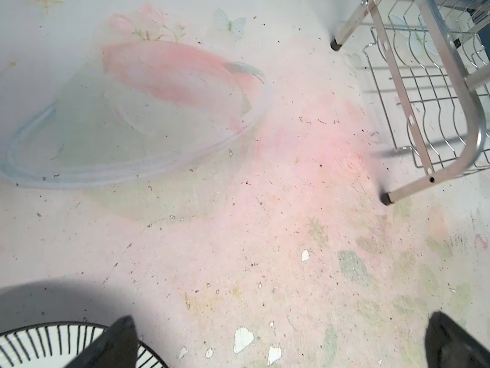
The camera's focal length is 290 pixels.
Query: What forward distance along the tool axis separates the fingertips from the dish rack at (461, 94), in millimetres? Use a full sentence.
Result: For the fingertips to be even with the dish rack at (461, 94), the arm must advance 216mm.
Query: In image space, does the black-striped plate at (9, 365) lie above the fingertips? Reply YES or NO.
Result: NO.
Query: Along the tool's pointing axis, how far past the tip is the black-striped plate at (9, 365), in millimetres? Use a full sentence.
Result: Moving straight along its axis, the tool tip reaches the level of the black-striped plate at (9, 365) after 58mm.
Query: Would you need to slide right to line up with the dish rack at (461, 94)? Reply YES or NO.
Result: YES
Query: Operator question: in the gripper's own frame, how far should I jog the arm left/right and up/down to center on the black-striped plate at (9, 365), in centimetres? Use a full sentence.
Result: To center the black-striped plate at (9, 365) on the tool axis, the gripper moves 19.2cm to the left and 13.0cm down.
